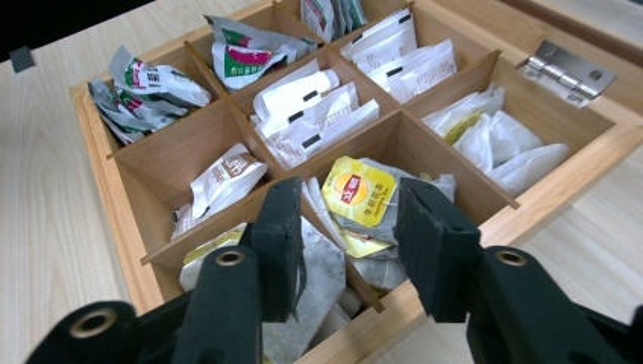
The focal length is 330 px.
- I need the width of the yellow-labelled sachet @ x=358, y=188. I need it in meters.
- About 0.032 meters, judging by the image.
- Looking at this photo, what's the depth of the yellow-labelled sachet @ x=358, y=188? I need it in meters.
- Somewhere near 0.159 meters.
